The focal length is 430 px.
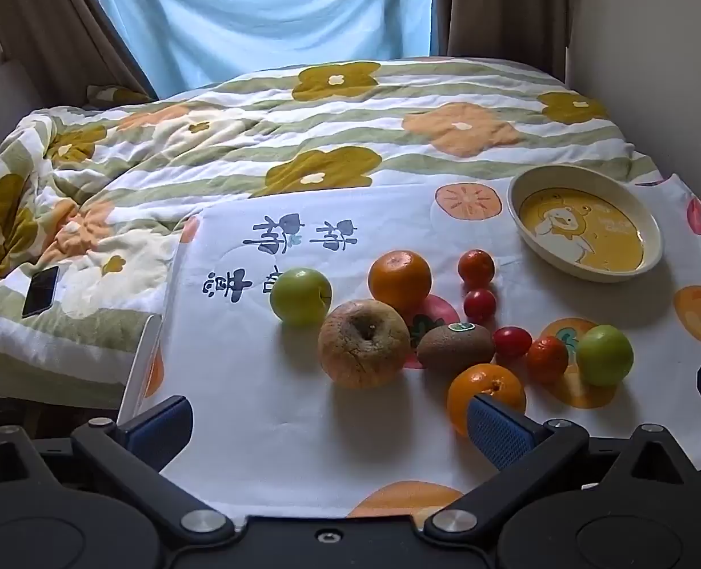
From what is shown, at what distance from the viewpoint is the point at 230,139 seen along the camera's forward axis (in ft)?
3.473

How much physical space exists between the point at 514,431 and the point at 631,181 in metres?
0.951

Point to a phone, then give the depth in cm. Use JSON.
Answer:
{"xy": [41, 290], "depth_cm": 73.0}

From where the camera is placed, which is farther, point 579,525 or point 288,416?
point 288,416

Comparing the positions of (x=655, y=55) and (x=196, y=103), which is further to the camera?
(x=196, y=103)

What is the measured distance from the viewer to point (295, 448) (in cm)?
31.5

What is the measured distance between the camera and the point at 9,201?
766 millimetres

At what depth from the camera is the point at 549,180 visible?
0.499 m

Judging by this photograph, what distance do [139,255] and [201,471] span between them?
60.2 centimetres

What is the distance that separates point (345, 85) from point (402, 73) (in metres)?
0.184

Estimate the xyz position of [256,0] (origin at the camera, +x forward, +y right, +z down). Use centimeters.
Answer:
(134.9, -34.5, -110.0)

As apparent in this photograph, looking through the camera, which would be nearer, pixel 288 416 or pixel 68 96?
pixel 288 416

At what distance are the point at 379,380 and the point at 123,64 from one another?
1.722m

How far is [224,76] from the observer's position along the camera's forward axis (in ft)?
5.106

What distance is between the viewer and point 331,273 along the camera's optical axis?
44.1 centimetres

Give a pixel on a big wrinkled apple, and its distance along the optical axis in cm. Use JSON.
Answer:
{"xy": [364, 343], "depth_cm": 31.2}

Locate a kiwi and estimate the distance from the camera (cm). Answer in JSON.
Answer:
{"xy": [455, 344], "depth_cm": 32.9}

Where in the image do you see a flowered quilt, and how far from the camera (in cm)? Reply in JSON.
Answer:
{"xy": [223, 135], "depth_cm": 106.4}

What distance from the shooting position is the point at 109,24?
1242 mm

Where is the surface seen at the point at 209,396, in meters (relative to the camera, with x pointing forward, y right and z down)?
(0.351, -0.123, 0.098)

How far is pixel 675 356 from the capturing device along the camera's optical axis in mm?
332
